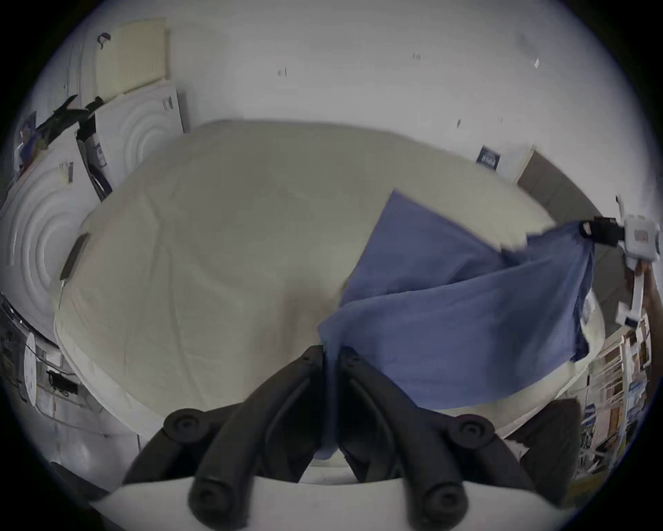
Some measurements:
How far are the spot at pixel (256,224) and the spot at pixel (410,103) from each other?
1. 49 centimetres
2. 103 centimetres
Answer:
2.
Please tell me the depth of the spot at pixel (363,383) as seen from the camera.
1. 4 centimetres
2. 15 centimetres
3. 2 centimetres
4. 7 centimetres
Answer:
4.
Which is nearer to the camera, would you say: the spot at pixel (300,338) or the spot at pixel (245,188)?
1. the spot at pixel (245,188)
2. the spot at pixel (300,338)
Answer:
2.
